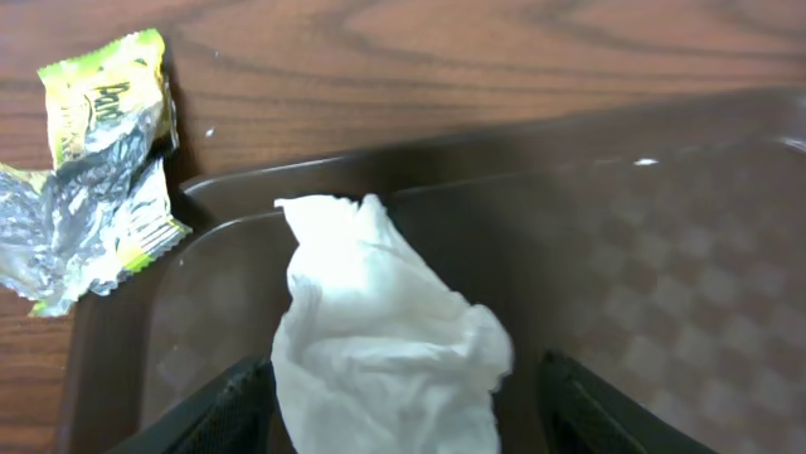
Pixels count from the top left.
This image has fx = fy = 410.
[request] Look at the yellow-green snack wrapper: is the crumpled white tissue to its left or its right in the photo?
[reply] Right
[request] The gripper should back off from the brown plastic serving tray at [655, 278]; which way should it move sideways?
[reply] Left
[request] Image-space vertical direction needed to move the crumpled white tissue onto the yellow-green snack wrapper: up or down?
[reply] Up
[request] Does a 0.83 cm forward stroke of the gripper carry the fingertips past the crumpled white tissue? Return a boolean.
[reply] False
